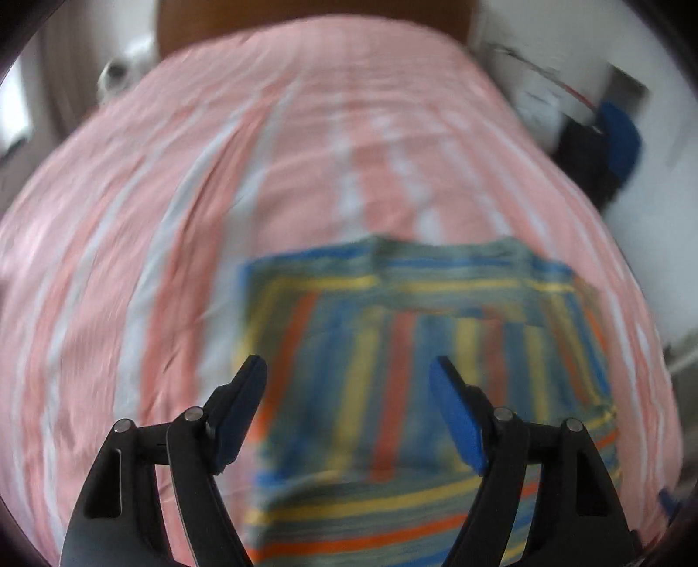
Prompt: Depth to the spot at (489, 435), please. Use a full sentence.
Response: The z-distance from the camera to the spot at (489, 435) is 62 mm.

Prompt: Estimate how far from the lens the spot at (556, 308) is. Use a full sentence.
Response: Measured from the camera, the spot at (556, 308) is 224 mm away.

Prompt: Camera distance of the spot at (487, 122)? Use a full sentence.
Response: Looking through the camera, the spot at (487, 122) is about 515 mm away.

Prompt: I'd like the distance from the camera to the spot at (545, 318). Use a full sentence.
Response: In camera coordinates, the spot at (545, 318) has a depth of 216 mm.

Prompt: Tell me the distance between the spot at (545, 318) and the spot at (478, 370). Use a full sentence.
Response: The spot at (545, 318) and the spot at (478, 370) are 108 mm apart.

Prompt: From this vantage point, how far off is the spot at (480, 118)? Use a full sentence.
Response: The range from the camera to the spot at (480, 118) is 522 mm.

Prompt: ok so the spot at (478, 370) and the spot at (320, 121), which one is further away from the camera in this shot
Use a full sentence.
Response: Of the spot at (478, 370) and the spot at (320, 121), the more remote from the camera is the spot at (320, 121).

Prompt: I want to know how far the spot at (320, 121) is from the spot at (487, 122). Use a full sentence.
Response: The 3D distance between the spot at (320, 121) and the spot at (487, 122) comes to 444 mm.

